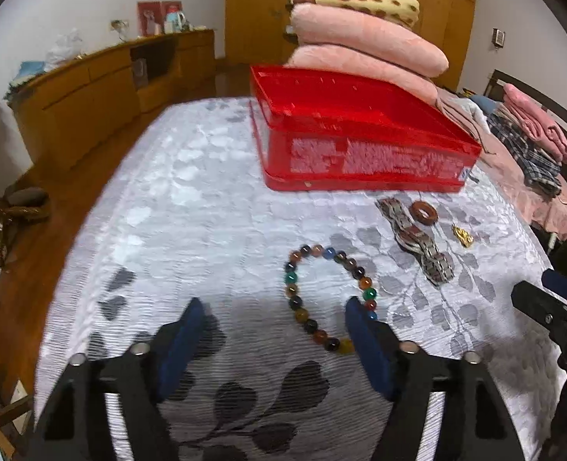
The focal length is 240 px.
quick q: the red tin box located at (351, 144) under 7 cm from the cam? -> No
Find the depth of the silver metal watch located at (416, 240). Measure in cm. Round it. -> 16 cm
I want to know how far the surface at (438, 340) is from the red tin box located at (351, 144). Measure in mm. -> 153 mm
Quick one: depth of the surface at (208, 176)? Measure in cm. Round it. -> 20 cm
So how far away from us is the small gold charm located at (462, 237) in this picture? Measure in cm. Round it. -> 18 cm
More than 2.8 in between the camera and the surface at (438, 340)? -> Yes
